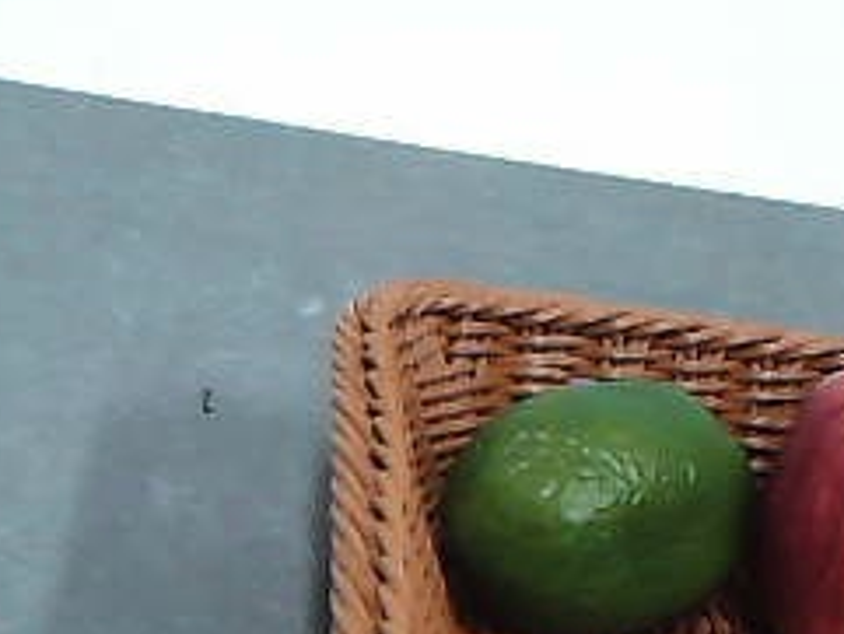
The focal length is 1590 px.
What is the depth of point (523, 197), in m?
0.69
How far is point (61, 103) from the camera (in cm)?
69.7
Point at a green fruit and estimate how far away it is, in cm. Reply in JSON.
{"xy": [597, 499], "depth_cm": 33.7}
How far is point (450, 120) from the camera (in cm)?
71.9
